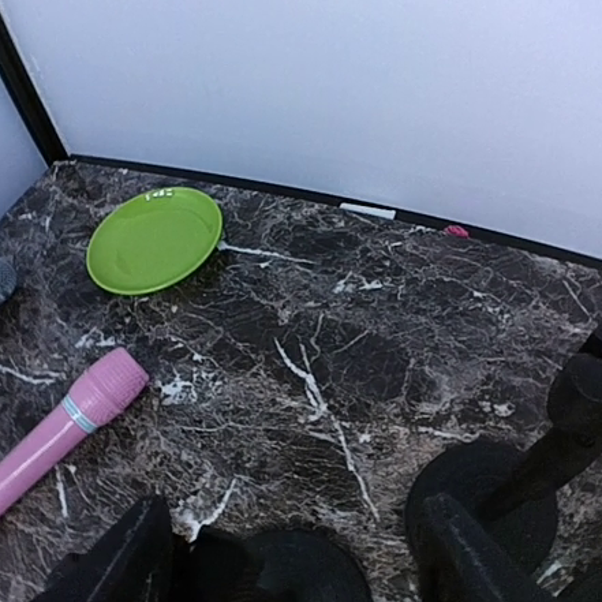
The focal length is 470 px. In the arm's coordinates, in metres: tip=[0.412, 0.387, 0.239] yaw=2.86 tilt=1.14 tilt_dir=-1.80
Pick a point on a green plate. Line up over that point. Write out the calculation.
Green plate: pixel (156, 240)
Where the gripper would land: (333, 579)
Gap right in the image ≈ -0.171 m
Gap up in the image ≈ 0.318 m
Image right, in the arm's axes = (cos(yaw), sin(yaw)) = (cos(2.86), sin(2.86)) = (-0.961, 0.278)
Image up, in the arm's axes = (-sin(yaw), cos(yaw)) = (-0.278, -0.961)
Move = gap right · image right + gap up · image up = -0.171 · (-0.961, 0.278) + 0.318 · (-0.278, -0.961) = (0.076, -0.353) m
Goal = tip + move = (0.412, 0.387) + (0.076, -0.353) = (0.488, 0.034) m
Length of the move = √(0.076² + (-0.353)²) = 0.361 m
Lined up before moving (within 0.02 m)? 0.361 ≥ 0.02, so no
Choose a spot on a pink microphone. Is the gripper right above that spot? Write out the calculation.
Pink microphone: pixel (107, 388)
Where the gripper would land: (333, 579)
Gap right in the image ≈ -0.167 m
Gap up in the image ≈ 0.132 m
Image right, in the arm's axes = (cos(yaw), sin(yaw)) = (cos(2.86), sin(2.86)) = (-0.961, 0.278)
Image up, in the arm's axes = (-sin(yaw), cos(yaw)) = (-0.278, -0.961)
Move = gap right · image right + gap up · image up = -0.167 · (-0.961, 0.278) + 0.132 · (-0.278, -0.961) = (0.124, -0.173) m
Goal = tip + move = (0.412, 0.387) + (0.124, -0.173) = (0.536, 0.214) m
Length of the move = √(0.124² + (-0.173)²) = 0.213 m
Lined up (within 0.02 m)? 0.213 ≥ 0.02, so no
